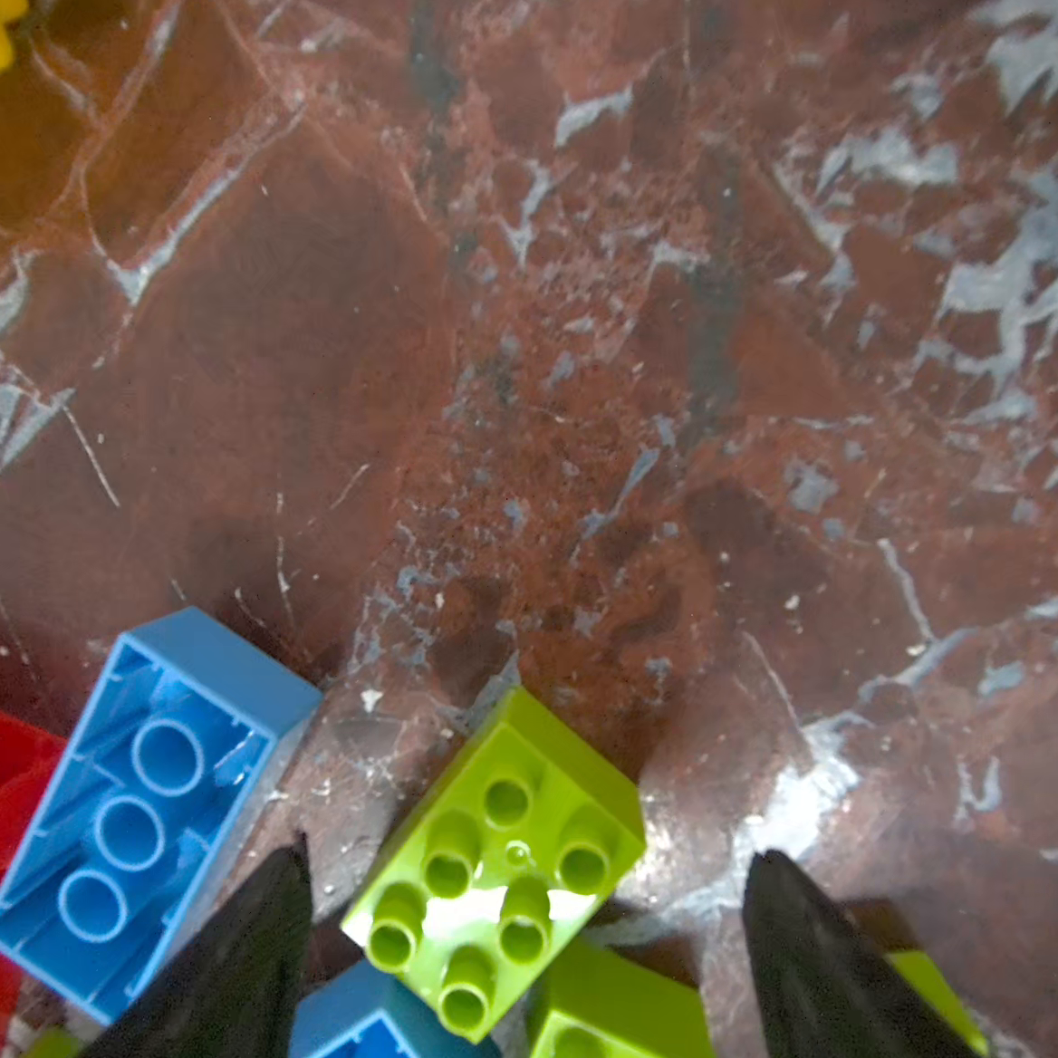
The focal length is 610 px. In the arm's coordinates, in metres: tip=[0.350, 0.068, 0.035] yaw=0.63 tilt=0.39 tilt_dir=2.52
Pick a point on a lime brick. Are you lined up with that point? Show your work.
Lime brick: pixel (501, 827)
Where the gripper would land: (528, 852)
Error right in the picture ≈ -0.004 m
Error up in the picture ≈ 0.005 m
Picture right, in the arm's axes = (cos(yaw), sin(yaw)) = (cos(0.63), sin(0.63)) = (0.808, 0.589)
Picture up, in the arm's axes = (-sin(yaw), cos(yaw)) = (-0.589, 0.808)
Move = error right × picture right + error up × picture up = -0.004 × (0.808, 0.589) + 0.005 × (-0.589, 0.808) = (-0.006, 0.002) m
Goal = tip + move = (0.350, 0.068) + (-0.006, 0.002) = (0.344, 0.070) m
Length of the move = √((-0.006)² + 0.002²) = 0.006 m
Lined up (within 0.02 m)? 0.006 < 0.02, so yes
